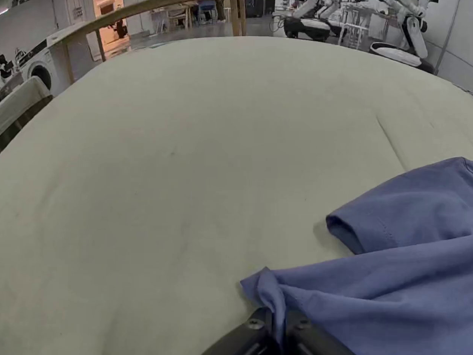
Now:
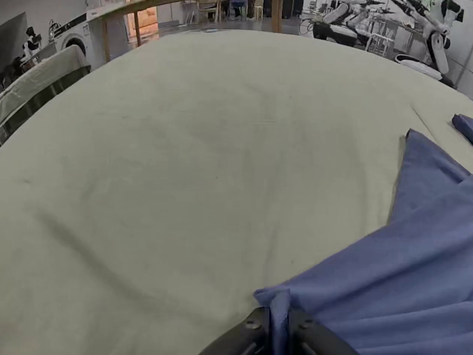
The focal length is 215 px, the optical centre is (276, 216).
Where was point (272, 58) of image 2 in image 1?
[196, 75]
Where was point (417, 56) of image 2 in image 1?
[394, 42]
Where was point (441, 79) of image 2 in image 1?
[420, 66]
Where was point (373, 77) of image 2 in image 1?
[327, 78]
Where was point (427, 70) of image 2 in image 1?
[405, 57]
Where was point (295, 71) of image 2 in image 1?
[211, 93]
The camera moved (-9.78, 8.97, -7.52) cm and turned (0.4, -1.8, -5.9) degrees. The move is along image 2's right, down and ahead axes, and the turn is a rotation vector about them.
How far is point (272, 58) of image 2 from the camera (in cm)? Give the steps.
Match in image 1: (196, 75)
Lens distortion: too large to triangulate
Depth by eye ~ 39.1 cm
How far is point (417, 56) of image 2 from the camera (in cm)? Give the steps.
Match in image 1: (394, 42)
Lens distortion: too large to triangulate
Depth by eye ~ 262.0 cm
